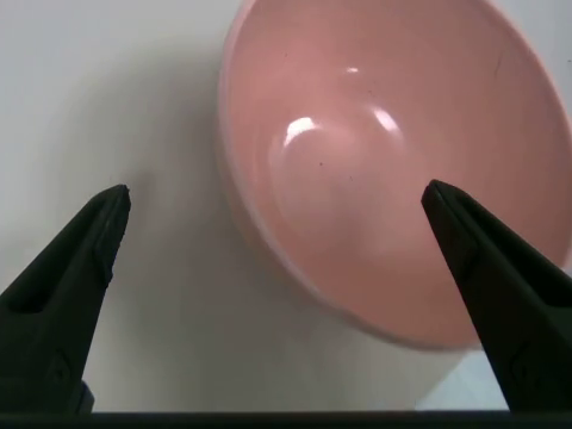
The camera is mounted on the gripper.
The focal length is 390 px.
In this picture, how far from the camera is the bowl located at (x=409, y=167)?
In this image, the depth of the bowl located at (x=409, y=167) is roughly 22 centimeters.
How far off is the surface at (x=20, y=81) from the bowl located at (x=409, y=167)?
The estimated distance from the surface at (x=20, y=81) to the bowl located at (x=409, y=167) is 20 centimeters.
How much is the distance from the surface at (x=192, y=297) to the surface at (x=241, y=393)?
Between the surface at (x=192, y=297) and the surface at (x=241, y=393), the distance is 5 centimeters.
